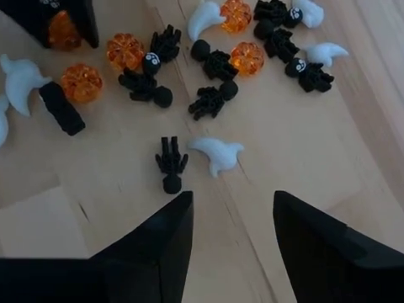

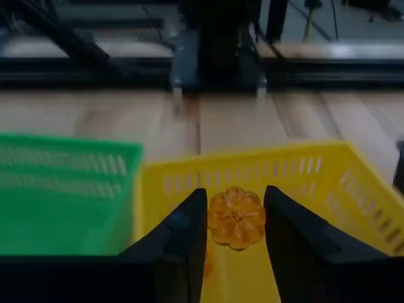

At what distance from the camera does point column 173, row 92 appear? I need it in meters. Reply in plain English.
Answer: I'd say 0.345 metres.
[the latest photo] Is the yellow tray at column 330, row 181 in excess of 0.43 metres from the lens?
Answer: No.
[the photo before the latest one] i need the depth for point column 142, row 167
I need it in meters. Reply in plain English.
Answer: Point column 142, row 167 sits about 0.171 metres away.
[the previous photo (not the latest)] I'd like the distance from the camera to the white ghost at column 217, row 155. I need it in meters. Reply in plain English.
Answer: It's roughly 0.171 metres from the lens.
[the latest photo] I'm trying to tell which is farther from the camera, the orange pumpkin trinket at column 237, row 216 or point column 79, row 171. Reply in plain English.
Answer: It's point column 79, row 171.
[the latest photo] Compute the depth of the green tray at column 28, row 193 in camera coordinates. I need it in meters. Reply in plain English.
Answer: The green tray at column 28, row 193 sits about 0.226 metres away.
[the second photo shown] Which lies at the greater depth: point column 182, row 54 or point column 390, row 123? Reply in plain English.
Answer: Point column 182, row 54 lies farther out.
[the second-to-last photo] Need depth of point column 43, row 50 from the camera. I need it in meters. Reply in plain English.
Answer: Around 0.172 metres.
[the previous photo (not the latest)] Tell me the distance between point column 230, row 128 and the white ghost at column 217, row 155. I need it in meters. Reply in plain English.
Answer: Just about 0.025 metres.
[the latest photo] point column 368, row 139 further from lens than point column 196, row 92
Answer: No.
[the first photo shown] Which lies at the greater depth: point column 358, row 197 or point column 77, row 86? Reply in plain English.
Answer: Farther: point column 358, row 197
